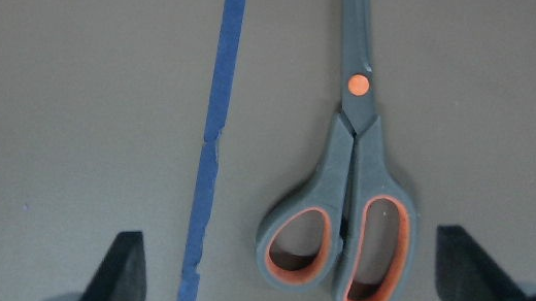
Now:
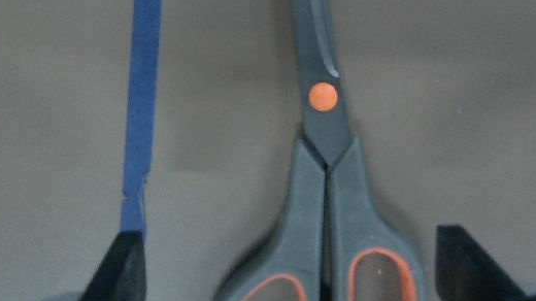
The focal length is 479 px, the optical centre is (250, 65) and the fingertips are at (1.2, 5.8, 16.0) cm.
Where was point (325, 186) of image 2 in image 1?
[353, 148]
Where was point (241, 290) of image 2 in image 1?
[285, 215]
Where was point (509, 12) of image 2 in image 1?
[503, 35]
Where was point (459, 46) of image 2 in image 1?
[462, 56]
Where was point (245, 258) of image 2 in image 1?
[289, 193]
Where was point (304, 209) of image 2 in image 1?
[336, 163]
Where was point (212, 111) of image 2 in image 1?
[275, 87]
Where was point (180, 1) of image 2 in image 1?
[259, 4]
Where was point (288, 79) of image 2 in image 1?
[333, 69]
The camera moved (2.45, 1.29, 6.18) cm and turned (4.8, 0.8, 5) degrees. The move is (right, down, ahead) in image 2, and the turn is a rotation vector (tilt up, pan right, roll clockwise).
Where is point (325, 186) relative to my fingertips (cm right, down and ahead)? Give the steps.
Match in image 1: (353, 148)
Lens distortion: small
Without the rotation = (353, 148) rotated by (-4.8, -0.8, -5) degrees = (356, 180)
Disparity in x = 356 - 325 = 31 px
Pixels from centre = 356 - 250 = 106 px
Depth = (focal length · move right - pixels from centre · move ahead) / disparity = (479 · 2.45 - 106 · 6.18) / 31 = (1173.55 - 655.08) / 31 = 518.47 / 31 = 16.7 cm
Right of the camera = (x - centre x) · depth / focal length = (325 - 250) · 16.7 / 479 = 2.6 cm
Down from the camera = (y - centre y) · depth / focal length = (186 - 65) · 16.7 / 479 = 4.2 cm
From the fingertips = (right, down, depth) - fingertips = (2.6, 4.2, 16.7) - (1.2, 5.8, 16.0) = (1.4, -1.6, 0.7) cm
Would closing now pinch that exact spot? maybe
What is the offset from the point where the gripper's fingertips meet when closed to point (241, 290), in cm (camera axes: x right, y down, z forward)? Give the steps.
Match in image 1: (285, 215)
Lens distortion: small
Without the rotation = (285, 215) rotated by (-4.8, -0.8, -5) degrees = (294, 257)
Disparity in x = 294 - 241 = 53 px
Pixels from centre = 294 - 250 = 44 px
Depth = (focal length · move right - pixels from centre · move ahead) / disparity = (479 · 2.45 - 44 · 6.18) / 53 = (1173.55 - 271.92) / 53 = 901.63 / 53 = 17.0 cm
Right of the camera = (x - centre x) · depth / focal length = (241 - 250) · 17.0 / 479 = -0.3 cm
Down from the camera = (y - centre y) · depth / focal length = (290 - 65) · 17.0 / 479 = 8.0 cm
From the fingertips = (right, down, depth) - fingertips = (-0.3, 8.0, 17.0) - (1.2, 5.8, 16.0) = (-1.5, 2.2, 1.0) cm
Would closing now pinch that exact spot? no
